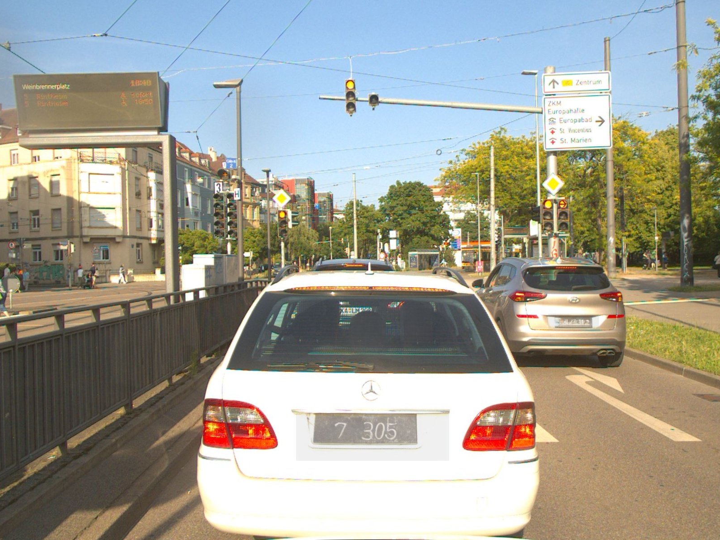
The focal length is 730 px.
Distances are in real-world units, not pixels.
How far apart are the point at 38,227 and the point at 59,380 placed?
78405 mm

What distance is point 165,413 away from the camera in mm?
6821

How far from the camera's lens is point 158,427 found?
248 inches

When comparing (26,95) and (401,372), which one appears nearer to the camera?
(401,372)

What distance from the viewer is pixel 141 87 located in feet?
27.3

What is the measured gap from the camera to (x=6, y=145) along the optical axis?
77883mm

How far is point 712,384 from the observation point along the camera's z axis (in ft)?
31.2

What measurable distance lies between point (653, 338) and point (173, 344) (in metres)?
9.22

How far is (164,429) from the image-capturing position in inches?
246

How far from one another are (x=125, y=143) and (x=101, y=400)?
3.70 metres

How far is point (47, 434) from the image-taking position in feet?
15.4

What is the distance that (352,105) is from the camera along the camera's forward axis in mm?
18864

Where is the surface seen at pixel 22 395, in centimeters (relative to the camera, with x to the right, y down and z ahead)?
(-200, 70, 433)

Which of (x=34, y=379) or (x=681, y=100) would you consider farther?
(x=681, y=100)

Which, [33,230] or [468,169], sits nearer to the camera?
[468,169]

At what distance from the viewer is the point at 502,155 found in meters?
68.7

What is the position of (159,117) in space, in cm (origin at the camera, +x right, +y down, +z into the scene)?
(-232, -169, 845)

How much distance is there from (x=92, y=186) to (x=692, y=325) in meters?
69.1

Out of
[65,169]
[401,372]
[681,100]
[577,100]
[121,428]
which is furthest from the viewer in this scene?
[65,169]

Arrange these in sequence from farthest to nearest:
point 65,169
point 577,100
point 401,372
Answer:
point 65,169 → point 577,100 → point 401,372

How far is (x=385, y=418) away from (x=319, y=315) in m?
0.62

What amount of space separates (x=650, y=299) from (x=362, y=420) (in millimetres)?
22755

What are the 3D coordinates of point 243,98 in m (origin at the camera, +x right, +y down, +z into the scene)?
(-2.23, -3.12, 13.91)
